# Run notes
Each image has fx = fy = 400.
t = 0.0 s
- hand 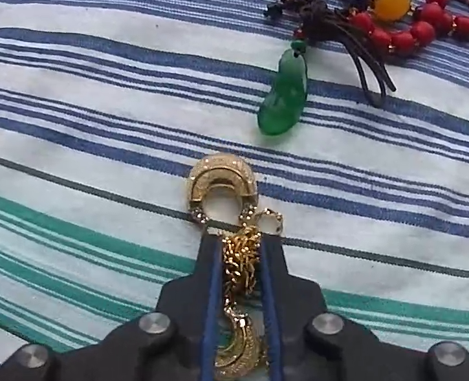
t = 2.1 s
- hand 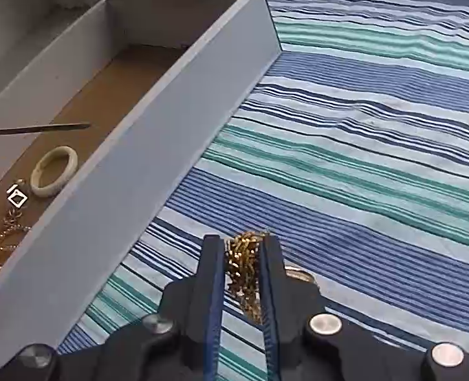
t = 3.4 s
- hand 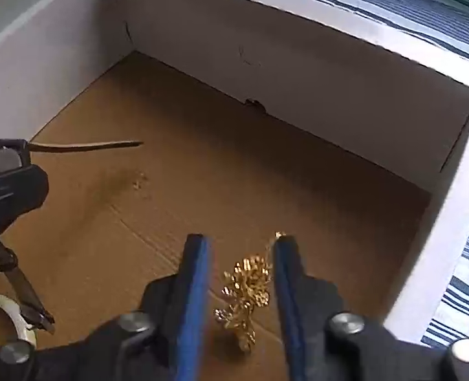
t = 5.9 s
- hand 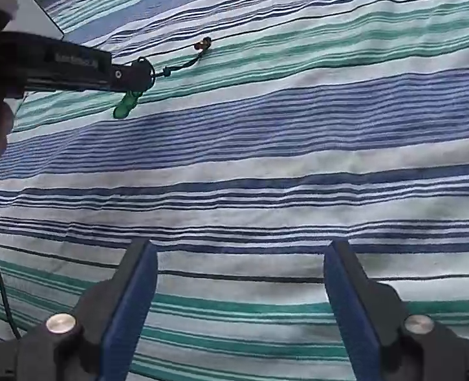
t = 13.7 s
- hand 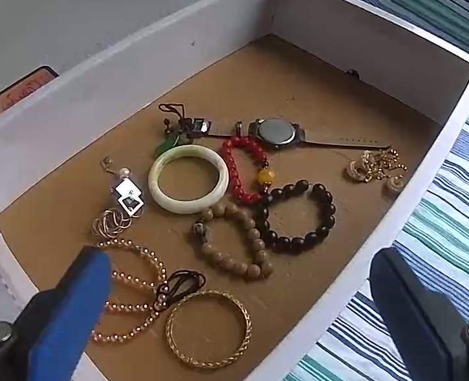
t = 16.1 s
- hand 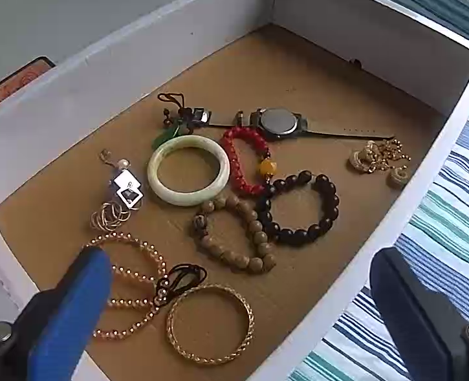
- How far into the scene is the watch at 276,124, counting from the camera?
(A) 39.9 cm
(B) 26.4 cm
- (A)
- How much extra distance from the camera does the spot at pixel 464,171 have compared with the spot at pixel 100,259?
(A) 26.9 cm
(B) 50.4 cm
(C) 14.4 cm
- (A)
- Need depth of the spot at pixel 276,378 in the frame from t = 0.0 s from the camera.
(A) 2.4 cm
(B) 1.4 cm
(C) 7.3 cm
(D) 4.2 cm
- (C)
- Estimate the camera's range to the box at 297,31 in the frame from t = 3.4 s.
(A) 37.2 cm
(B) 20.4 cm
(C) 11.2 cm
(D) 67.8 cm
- (B)
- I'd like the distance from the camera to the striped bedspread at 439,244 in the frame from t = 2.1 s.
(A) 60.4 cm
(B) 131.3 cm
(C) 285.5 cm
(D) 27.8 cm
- (D)
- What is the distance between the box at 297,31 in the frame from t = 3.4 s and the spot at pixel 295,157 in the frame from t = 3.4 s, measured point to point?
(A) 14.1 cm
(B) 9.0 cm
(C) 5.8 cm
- (B)
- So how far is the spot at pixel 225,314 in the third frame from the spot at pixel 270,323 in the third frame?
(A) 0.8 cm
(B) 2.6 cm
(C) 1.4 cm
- (B)
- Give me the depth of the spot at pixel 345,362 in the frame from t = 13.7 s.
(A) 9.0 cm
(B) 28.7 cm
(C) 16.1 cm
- (B)
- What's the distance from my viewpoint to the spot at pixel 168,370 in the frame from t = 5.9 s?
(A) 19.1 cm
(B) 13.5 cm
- (A)
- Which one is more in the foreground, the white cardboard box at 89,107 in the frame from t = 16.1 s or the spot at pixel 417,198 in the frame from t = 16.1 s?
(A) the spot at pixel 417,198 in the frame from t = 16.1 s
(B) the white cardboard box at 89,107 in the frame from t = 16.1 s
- (A)
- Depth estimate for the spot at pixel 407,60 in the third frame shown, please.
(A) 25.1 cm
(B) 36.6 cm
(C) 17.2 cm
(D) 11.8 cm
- (C)
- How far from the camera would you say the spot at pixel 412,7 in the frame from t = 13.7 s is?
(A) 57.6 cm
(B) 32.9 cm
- (A)
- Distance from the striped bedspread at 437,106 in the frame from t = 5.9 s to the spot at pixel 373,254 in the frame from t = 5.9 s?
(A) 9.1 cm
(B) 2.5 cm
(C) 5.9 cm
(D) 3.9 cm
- (A)
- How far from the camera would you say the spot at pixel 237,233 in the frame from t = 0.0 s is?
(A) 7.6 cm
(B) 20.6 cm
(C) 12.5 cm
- (C)
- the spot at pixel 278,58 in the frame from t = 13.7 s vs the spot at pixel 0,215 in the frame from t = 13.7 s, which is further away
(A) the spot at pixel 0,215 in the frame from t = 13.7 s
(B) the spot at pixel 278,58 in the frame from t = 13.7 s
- (B)
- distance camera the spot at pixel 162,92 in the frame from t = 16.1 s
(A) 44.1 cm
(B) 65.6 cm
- (A)
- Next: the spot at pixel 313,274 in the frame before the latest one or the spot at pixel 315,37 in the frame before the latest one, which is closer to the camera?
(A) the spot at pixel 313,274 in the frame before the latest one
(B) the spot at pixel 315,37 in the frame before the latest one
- (A)
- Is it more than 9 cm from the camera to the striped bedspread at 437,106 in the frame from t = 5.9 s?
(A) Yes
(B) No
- (A)
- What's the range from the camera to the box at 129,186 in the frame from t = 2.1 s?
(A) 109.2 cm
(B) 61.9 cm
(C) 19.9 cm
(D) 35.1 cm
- (D)
